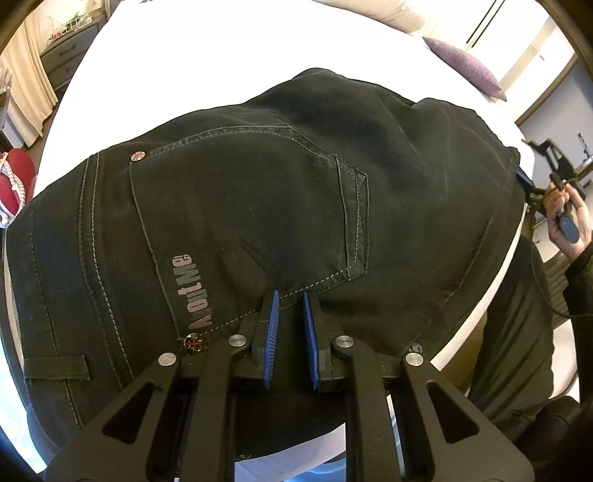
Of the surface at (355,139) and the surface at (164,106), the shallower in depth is the surface at (355,139).
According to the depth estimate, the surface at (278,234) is 126 millimetres from the camera.
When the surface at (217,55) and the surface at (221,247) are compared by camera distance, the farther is the surface at (217,55).
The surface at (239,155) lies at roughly 131 millimetres from the camera.
